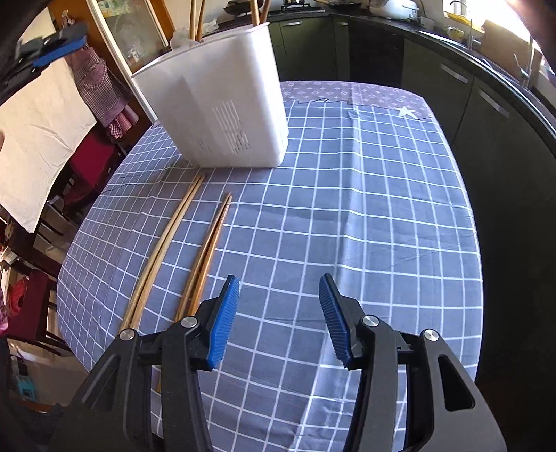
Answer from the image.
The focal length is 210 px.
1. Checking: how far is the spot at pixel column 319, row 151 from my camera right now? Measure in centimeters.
24.6 centimeters.
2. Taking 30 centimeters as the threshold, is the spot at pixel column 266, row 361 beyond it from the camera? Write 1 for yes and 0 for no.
0
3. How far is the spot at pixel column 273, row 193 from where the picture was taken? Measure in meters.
0.225 meters.
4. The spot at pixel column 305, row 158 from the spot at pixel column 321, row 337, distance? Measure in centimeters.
19.4 centimeters.
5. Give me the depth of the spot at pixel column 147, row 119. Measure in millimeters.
1008 millimeters.
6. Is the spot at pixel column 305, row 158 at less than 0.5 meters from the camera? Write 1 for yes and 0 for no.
1
